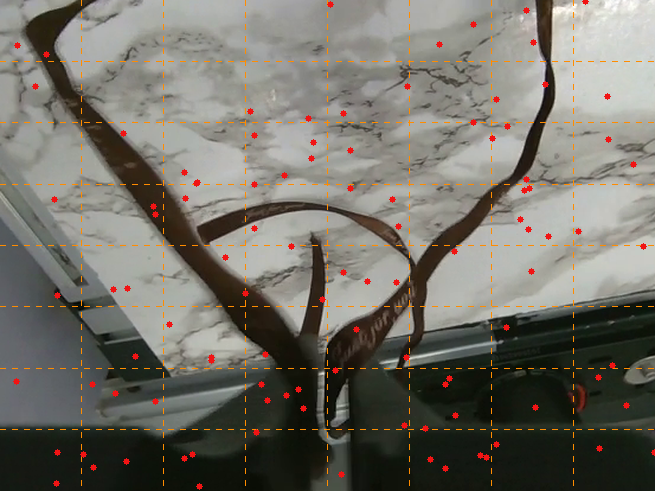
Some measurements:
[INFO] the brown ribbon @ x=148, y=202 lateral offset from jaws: left: 9 centimetres
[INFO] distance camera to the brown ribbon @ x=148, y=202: 22 centimetres
